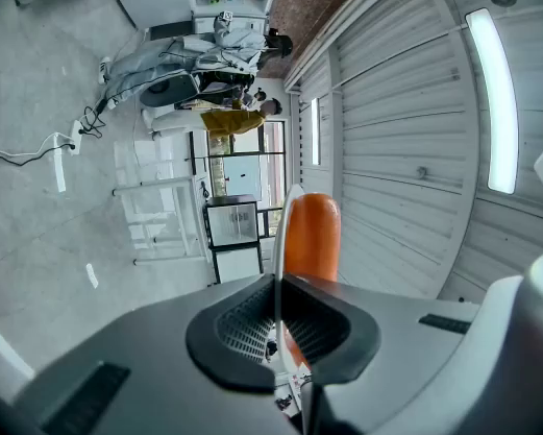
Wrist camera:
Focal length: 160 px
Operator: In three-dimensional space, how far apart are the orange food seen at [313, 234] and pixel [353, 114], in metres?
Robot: roughly 2.6 m
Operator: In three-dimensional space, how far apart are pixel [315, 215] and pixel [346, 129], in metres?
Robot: roughly 2.7 m
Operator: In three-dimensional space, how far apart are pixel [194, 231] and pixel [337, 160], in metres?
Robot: roughly 2.3 m
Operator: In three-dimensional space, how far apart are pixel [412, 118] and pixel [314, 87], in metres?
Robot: roughly 2.4 m
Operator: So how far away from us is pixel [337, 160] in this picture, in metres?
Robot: roughly 2.3 m
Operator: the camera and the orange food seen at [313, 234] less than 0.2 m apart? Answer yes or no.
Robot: yes
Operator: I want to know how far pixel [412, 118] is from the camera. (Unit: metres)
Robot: roughly 1.1 m
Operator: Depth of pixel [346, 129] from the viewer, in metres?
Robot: roughly 2.1 m
